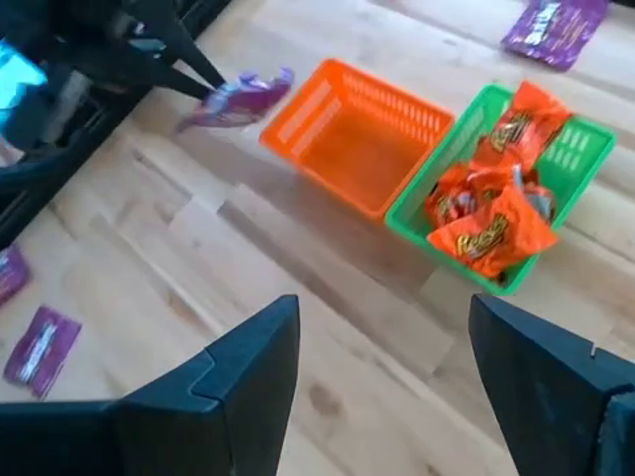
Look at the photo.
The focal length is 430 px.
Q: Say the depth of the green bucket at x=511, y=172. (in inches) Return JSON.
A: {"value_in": 12.2}
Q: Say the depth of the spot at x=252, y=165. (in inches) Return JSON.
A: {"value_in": 19.1}
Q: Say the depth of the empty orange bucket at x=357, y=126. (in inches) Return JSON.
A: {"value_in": 17.7}
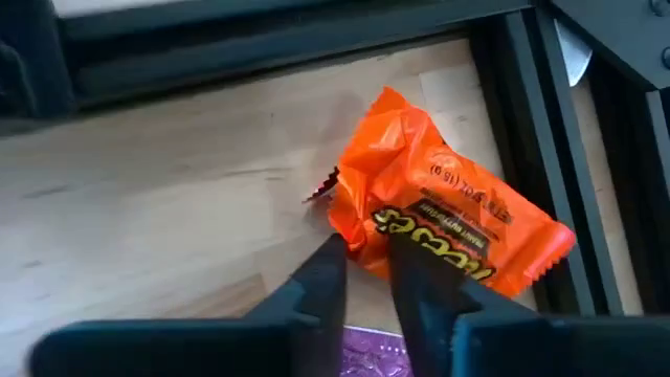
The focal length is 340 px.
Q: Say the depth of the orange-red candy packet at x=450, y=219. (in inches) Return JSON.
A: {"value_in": 3.9}
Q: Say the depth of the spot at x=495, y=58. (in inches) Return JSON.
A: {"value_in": 5.2}
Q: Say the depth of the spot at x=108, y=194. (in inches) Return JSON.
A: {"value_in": 4.1}
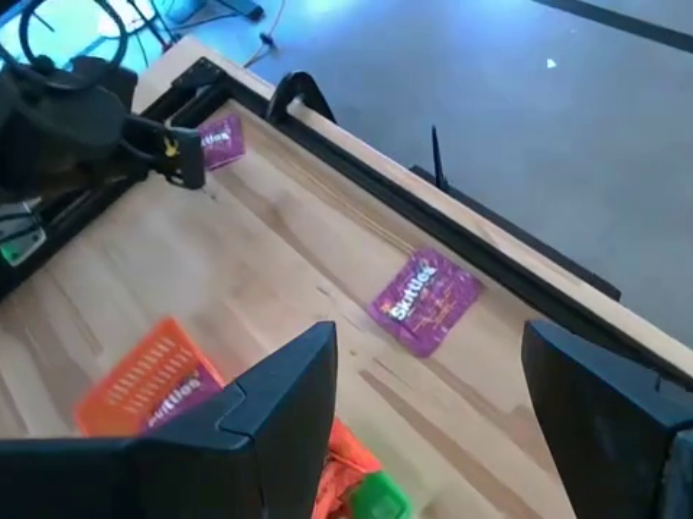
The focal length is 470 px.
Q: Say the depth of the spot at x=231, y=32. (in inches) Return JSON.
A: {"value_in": 91.1}
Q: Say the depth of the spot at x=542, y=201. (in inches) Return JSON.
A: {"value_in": 54.3}
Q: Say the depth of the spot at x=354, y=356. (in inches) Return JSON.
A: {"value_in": 16.5}
